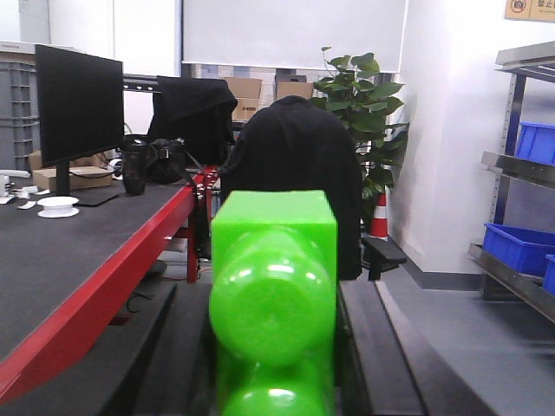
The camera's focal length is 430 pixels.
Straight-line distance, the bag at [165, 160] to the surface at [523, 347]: 1.9 meters.
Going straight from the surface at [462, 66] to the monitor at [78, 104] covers 2.0 meters.
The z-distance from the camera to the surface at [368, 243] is 1.5 meters.
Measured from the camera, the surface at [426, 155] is 2.7 meters away.
